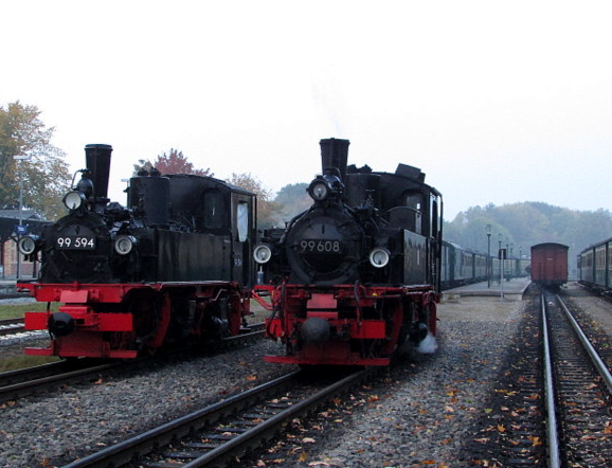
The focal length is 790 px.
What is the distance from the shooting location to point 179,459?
22.4 ft

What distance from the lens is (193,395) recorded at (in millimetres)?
10068

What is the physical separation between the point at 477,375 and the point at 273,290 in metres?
3.33

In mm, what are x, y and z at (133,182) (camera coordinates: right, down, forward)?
(-3104, -927, 14199)

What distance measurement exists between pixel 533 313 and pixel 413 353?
46.6ft

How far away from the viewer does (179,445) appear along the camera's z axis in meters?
7.31

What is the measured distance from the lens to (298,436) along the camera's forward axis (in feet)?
25.6

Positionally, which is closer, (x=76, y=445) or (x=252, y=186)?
(x=76, y=445)

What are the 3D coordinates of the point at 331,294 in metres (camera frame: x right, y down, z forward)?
(0.37, 0.87, 11.31)

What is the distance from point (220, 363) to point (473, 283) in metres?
48.5

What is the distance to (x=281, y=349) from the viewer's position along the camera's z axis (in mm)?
15035

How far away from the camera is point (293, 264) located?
468 inches

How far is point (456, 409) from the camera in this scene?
9.29 metres

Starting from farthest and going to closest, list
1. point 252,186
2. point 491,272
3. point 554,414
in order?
point 491,272 > point 252,186 > point 554,414

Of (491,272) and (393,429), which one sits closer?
(393,429)

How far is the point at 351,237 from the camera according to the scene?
11.5 meters

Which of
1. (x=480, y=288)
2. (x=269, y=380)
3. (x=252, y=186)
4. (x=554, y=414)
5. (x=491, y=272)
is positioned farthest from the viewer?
(x=491, y=272)

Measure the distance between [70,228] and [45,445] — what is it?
18.8 feet

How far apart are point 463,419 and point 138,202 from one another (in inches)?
298

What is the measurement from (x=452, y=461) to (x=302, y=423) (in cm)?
197

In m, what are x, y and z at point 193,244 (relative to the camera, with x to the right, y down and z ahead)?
(-1.98, 0.18, 13.84)

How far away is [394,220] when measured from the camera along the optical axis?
1275 centimetres

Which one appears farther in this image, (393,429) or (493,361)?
(493,361)
